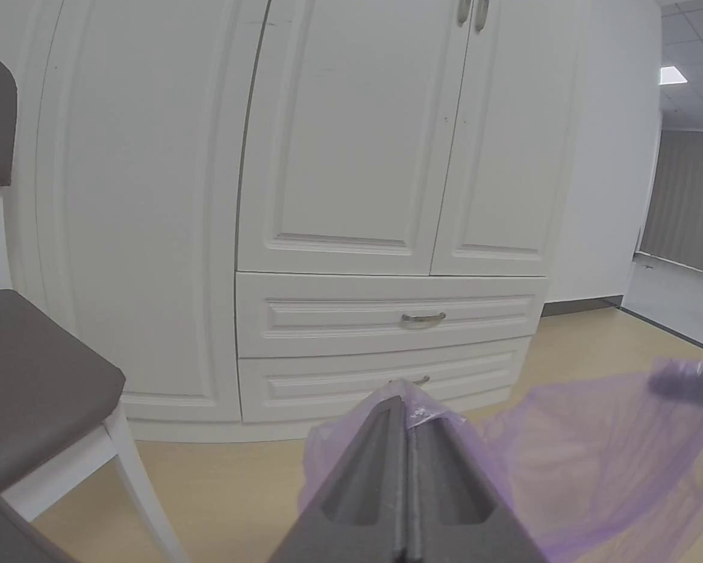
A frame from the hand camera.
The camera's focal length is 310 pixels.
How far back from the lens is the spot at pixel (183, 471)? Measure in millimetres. 619 mm.
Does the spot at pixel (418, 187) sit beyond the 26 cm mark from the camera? Yes.
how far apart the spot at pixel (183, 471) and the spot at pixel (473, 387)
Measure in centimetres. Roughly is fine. 77 cm.
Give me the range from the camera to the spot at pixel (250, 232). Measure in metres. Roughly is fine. 0.55 m.
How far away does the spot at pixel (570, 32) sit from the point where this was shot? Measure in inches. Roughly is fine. 21 in.
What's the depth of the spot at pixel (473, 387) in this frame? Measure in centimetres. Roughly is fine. 85 cm.
